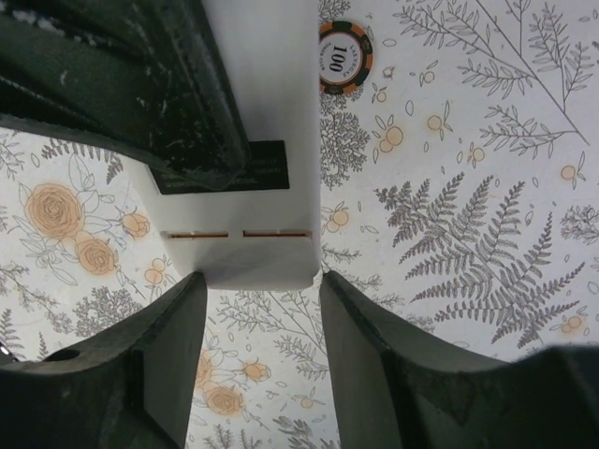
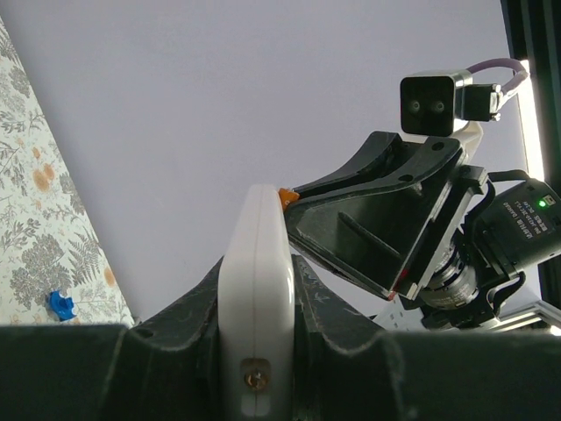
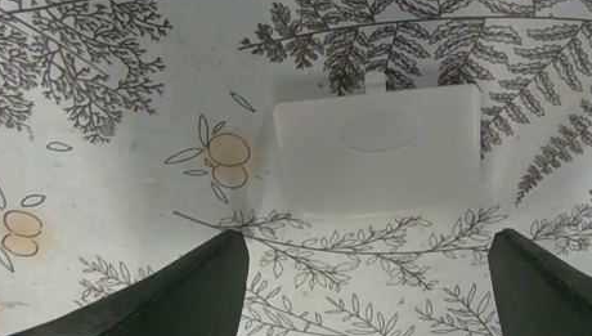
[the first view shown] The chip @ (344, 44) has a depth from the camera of 9 in.
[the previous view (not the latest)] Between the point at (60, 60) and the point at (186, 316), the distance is 33 in.
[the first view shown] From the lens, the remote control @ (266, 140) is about 4 in away.
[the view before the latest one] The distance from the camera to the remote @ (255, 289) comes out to 3 in.
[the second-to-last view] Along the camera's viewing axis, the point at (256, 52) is 30 in out.
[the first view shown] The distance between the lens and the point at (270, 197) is 4 in.
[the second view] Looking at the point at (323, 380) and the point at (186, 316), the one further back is the point at (186, 316).
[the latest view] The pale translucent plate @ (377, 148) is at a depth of 5 in.
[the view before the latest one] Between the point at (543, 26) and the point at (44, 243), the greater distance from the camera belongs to the point at (543, 26).
